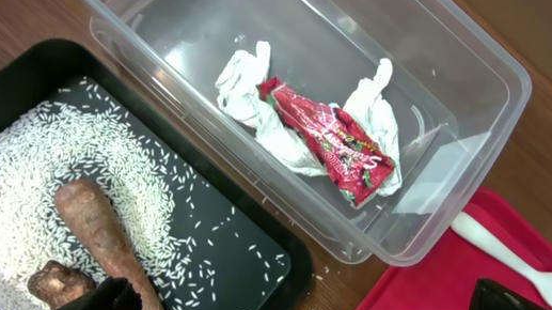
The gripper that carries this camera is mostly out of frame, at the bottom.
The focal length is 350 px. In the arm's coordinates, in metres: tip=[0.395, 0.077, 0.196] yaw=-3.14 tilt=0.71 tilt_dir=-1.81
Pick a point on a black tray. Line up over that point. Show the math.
Black tray: at (263, 260)
Going straight down, the gripper lands at: (253, 270)
Gap right in the picture ≈ 0.008 m
Gap up in the picture ≈ 0.009 m
Picture right, in the arm's axes = (cos(yaw), sin(yaw)) = (cos(-3.14), sin(-3.14)) = (-1.000, -0.002)
Picture up, in the arm's axes = (-sin(yaw), cos(yaw)) = (0.002, -1.000)
Move = gap right × picture right + gap up × picture up = 0.008 × (-1.000, -0.002) + 0.009 × (0.002, -1.000) = (-0.008, -0.009) m
New position = tip + move = (0.395, 0.077) + (-0.008, -0.009) = (0.387, 0.068) m
Distance to move = √((-0.008)² + (-0.009)²) = 0.012 m
Already lined up (within 0.02 m)? 0.012 < 0.02, so yes
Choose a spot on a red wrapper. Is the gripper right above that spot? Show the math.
Red wrapper: at (331, 141)
Going straight down, the gripper lands at: (253, 270)
Gap right in the picture ≈ 0.060 m
Gap up in the picture ≈ 0.109 m
Picture right, in the arm's axes = (cos(yaw), sin(yaw)) = (cos(-3.14), sin(-3.14)) = (-1.000, -0.002)
Picture up, in the arm's axes = (-sin(yaw), cos(yaw)) = (0.002, -1.000)
Move = gap right × picture right + gap up × picture up = 0.060 × (-1.000, -0.002) + 0.109 × (0.002, -1.000) = (-0.060, -0.109) m
New position = tip + move = (0.395, 0.077) + (-0.060, -0.109) = (0.335, -0.032) m
Distance to move = √((-0.060)² + (-0.109)²) = 0.124 m
Lined up (within 0.02 m)? 0.124 ≥ 0.02, so no
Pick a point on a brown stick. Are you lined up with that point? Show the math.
Brown stick: at (103, 237)
Going straight down, the gripper lands at: (253, 270)
Gap right in the picture ≈ -0.111 m
Gap up in the picture ≈ 0.023 m
Picture right, in the arm's axes = (cos(yaw), sin(yaw)) = (cos(-3.14), sin(-3.14)) = (-1.000, -0.002)
Picture up, in the arm's axes = (-sin(yaw), cos(yaw)) = (0.002, -1.000)
Move = gap right × picture right + gap up × picture up = -0.111 × (-1.000, -0.002) + 0.023 × (0.002, -1.000) = (0.111, -0.023) m
New position = tip + move = (0.395, 0.077) + (0.111, -0.023) = (0.506, 0.054) m
Distance to move = √(0.111² + (-0.023)²) = 0.113 m
Lined up (within 0.02 m)? 0.113 ≥ 0.02, so no
